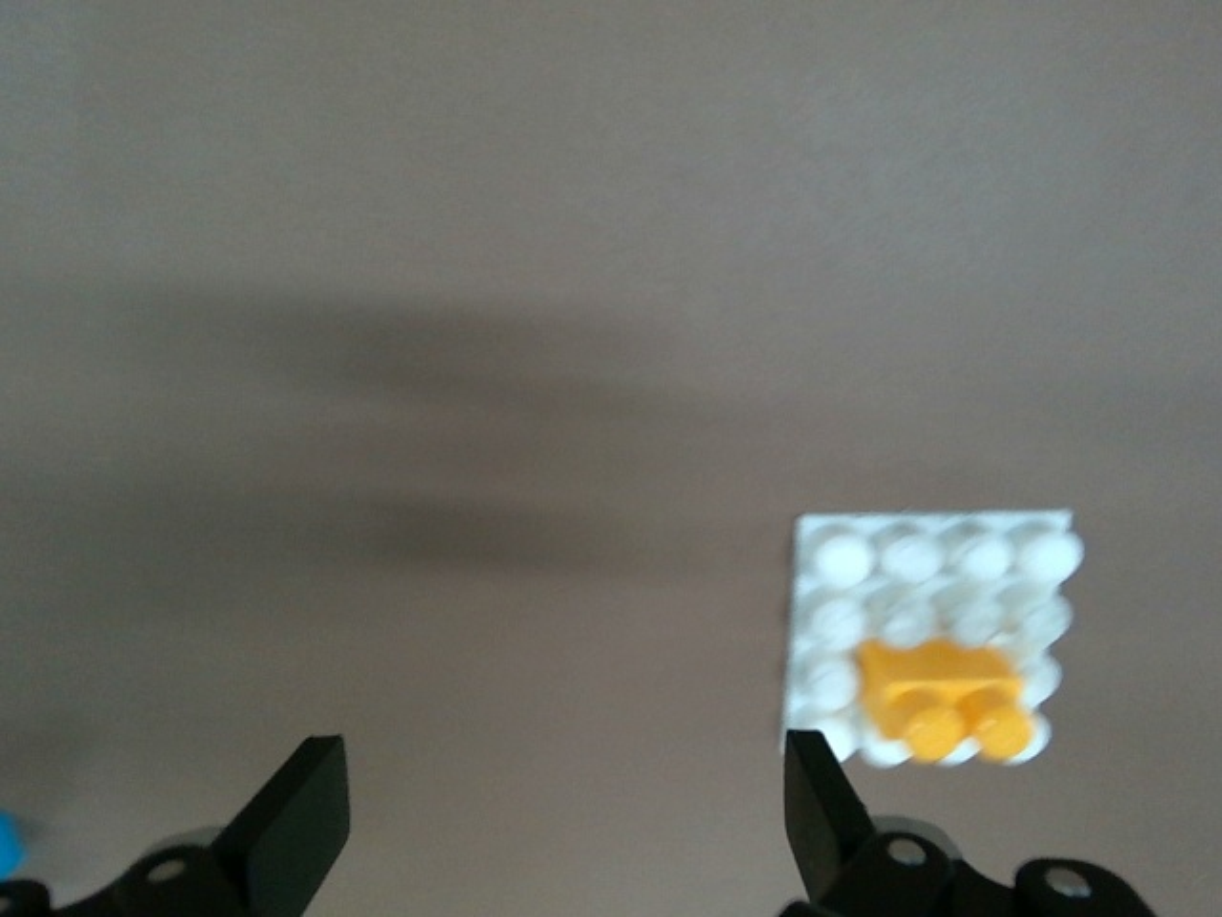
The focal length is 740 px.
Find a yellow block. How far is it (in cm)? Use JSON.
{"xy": [930, 696], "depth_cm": 32.1}
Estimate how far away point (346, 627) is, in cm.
35.7
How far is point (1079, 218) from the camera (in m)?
0.31
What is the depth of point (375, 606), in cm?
35.4
